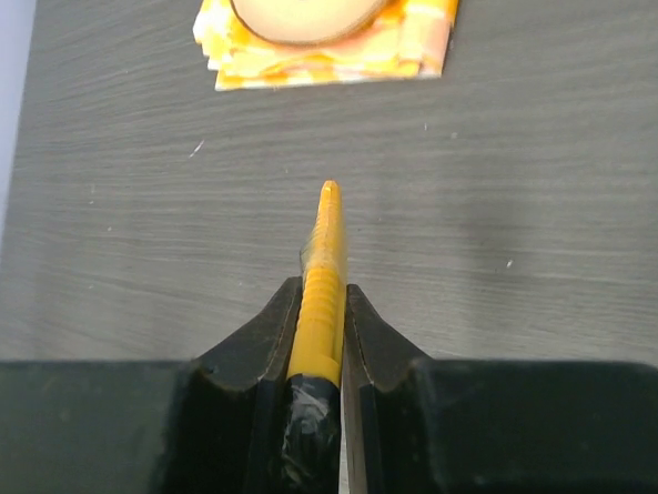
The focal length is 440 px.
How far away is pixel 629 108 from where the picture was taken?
232mm

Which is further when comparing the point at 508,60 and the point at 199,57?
the point at 199,57

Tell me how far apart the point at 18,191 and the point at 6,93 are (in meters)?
0.194

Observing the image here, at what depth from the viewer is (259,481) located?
0.063m

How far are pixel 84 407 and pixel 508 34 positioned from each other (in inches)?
12.19

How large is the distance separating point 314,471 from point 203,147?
389 mm

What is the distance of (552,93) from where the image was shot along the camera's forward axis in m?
0.254

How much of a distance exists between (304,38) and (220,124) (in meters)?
0.124

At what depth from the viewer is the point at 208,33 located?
16.32 inches

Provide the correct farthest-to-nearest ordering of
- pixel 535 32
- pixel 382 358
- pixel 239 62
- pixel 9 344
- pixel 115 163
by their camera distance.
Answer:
1. pixel 9 344
2. pixel 115 163
3. pixel 239 62
4. pixel 535 32
5. pixel 382 358

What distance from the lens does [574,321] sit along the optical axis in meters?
0.238

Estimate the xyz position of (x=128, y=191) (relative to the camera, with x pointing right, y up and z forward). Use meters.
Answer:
(-0.223, 0.062, 0.480)

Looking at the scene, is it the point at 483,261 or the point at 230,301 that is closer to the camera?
the point at 483,261

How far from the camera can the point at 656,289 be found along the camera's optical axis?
22.0cm

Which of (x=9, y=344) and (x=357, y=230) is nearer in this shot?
(x=357, y=230)

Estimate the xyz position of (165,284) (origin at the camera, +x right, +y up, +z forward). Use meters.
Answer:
(-0.162, -0.037, 0.431)

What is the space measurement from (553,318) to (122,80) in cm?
51.4

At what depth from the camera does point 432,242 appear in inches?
11.28

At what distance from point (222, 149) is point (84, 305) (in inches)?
10.52

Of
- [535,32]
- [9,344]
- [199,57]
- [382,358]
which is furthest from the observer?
[9,344]

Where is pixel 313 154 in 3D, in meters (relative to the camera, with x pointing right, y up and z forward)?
(-0.012, 0.073, 0.346)

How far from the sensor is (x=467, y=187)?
27.7cm

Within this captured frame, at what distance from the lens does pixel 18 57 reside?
70.1 cm
